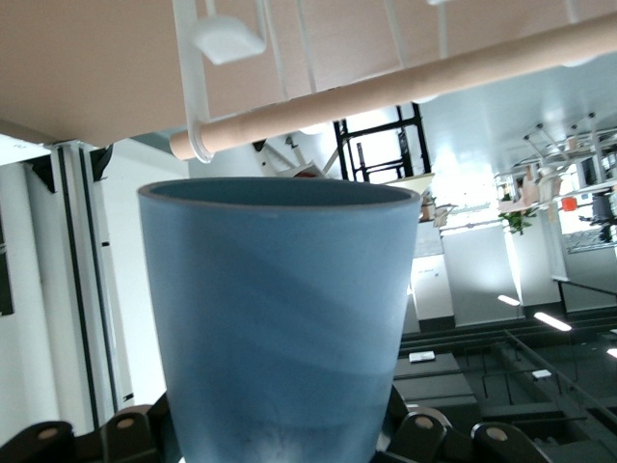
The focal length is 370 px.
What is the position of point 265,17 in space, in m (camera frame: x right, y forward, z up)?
(-0.042, 0.340, 0.200)

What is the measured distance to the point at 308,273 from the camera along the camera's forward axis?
0.083m

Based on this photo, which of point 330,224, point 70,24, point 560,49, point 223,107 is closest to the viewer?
point 330,224

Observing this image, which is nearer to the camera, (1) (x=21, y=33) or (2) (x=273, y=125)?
(2) (x=273, y=125)

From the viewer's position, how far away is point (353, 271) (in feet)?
0.283

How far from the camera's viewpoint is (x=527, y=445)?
0.097 m

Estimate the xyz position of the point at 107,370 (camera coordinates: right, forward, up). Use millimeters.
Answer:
(-303, 551, -201)

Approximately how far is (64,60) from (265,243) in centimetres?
41.0

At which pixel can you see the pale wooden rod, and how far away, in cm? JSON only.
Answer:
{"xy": [404, 91], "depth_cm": 15.1}

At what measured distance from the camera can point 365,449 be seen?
0.356 ft

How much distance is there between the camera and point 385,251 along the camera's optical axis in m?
0.090

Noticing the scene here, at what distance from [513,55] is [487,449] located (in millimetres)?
136

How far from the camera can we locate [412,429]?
106 mm

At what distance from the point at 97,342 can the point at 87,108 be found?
0.328m

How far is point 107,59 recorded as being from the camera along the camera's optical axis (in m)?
0.375

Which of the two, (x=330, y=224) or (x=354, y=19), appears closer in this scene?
(x=330, y=224)

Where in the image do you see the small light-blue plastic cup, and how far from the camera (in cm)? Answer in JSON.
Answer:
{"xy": [278, 318], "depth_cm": 8.6}

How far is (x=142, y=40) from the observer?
0.353m

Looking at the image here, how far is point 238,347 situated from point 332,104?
112 mm
